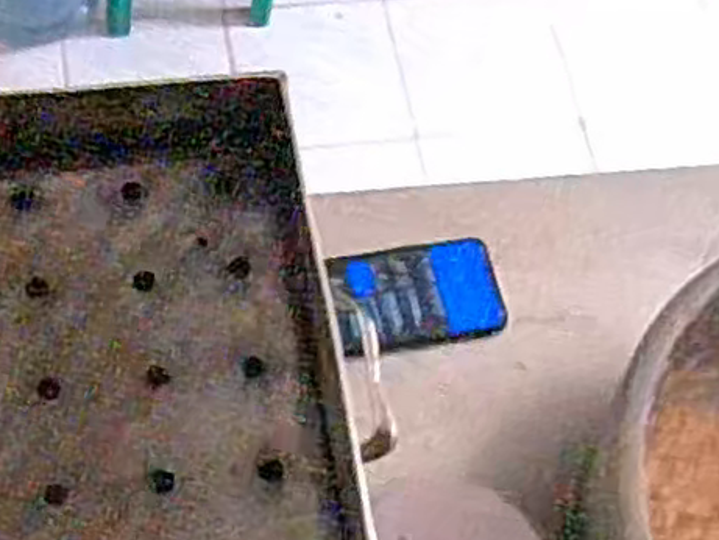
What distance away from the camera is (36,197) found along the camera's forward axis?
630 mm

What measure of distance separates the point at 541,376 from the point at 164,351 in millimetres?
298

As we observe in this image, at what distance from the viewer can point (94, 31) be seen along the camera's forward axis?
183.0cm

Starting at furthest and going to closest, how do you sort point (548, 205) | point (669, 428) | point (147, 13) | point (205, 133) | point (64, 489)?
point (147, 13) → point (548, 205) → point (669, 428) → point (205, 133) → point (64, 489)

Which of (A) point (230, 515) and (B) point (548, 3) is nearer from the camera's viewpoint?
(A) point (230, 515)

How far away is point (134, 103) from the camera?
636 mm

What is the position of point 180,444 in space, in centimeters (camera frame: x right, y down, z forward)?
(-11.1, 10.9, 61.1)

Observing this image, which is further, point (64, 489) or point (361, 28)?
point (361, 28)

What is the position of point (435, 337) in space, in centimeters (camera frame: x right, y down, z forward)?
(5.4, 5.2, 77.8)

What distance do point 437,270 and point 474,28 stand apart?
1258mm

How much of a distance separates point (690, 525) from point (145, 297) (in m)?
0.38

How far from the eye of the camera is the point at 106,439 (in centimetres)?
60.5

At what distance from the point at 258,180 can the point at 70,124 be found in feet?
0.42

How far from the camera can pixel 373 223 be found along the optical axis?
834 mm

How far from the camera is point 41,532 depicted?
22.51 inches

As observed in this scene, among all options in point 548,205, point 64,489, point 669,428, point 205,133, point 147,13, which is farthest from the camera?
point 147,13

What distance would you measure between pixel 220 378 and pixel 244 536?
0.328ft

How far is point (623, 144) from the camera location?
1854 mm

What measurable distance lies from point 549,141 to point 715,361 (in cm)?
111.4

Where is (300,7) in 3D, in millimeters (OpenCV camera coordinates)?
(-122, -508, 1975)

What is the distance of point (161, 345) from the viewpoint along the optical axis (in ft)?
2.08

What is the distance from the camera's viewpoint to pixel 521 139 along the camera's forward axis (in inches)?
74.28

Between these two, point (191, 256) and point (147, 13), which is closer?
point (191, 256)
